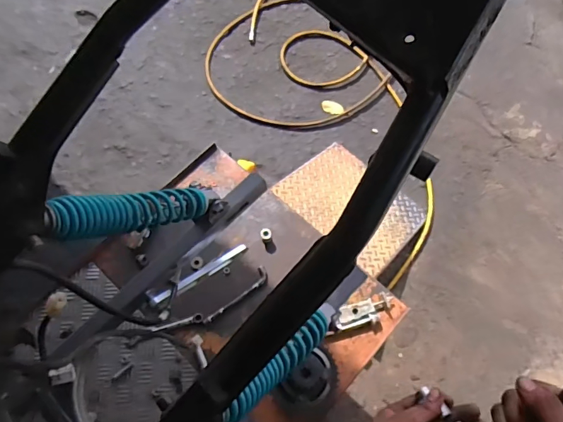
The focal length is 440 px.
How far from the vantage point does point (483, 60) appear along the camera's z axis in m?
1.770

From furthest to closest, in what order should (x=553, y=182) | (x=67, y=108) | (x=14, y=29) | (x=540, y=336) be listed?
1. (x=14, y=29)
2. (x=553, y=182)
3. (x=540, y=336)
4. (x=67, y=108)

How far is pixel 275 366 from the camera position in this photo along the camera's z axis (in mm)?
402

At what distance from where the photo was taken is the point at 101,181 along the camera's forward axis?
5.092ft

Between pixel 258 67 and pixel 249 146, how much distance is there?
38.9cm

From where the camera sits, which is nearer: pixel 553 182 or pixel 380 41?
pixel 380 41

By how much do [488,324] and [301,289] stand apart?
127.2cm

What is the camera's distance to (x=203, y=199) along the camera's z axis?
57.6 cm

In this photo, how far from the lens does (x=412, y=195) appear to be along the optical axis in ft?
4.864

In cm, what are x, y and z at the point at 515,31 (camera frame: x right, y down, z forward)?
(96.6, -74.1, 179.0)

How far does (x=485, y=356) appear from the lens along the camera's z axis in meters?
1.302

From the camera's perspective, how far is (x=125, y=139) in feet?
5.315

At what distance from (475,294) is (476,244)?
6.52 inches

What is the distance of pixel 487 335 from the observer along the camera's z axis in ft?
4.331

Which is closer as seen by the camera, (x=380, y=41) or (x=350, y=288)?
(x=380, y=41)

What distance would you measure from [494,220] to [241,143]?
2.894 feet

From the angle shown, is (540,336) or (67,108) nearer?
(67,108)

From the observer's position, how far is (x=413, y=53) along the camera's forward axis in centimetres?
23.2

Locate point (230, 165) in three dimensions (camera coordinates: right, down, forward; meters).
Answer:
(-0.122, -0.108, 1.067)

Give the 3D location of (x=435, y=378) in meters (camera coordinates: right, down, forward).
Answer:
(0.453, 0.493, 1.286)

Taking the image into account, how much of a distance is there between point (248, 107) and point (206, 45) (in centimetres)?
35.3

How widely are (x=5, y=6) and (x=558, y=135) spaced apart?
6.947 ft

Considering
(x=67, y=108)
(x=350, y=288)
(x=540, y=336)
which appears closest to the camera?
(x=67, y=108)
